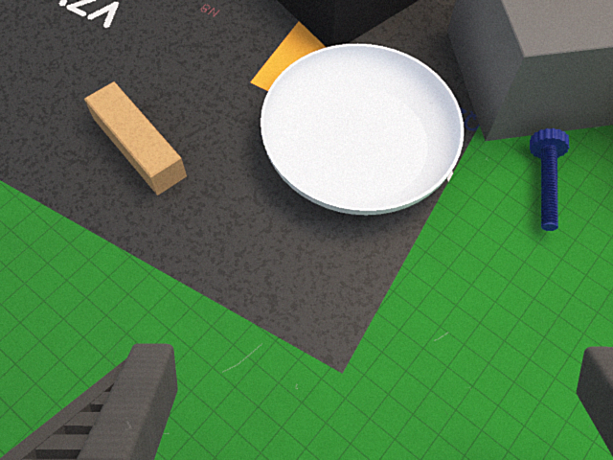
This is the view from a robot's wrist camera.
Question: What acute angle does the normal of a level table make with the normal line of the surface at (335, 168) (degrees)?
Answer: 0

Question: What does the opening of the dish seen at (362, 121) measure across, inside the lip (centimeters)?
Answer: 9.8

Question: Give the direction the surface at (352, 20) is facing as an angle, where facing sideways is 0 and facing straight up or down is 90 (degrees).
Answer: 0

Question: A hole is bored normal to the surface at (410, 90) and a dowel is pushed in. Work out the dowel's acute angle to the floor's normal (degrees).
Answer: 36

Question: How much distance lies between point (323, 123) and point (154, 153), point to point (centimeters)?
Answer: 8.9

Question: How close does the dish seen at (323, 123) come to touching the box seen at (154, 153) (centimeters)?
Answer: 4.0

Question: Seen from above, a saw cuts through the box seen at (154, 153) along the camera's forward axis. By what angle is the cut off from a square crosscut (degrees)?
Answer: 50

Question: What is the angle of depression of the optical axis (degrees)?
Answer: 63

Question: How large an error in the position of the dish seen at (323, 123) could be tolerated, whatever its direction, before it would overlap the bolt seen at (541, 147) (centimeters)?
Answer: 3.8

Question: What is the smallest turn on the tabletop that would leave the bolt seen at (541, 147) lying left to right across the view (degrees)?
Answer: 80

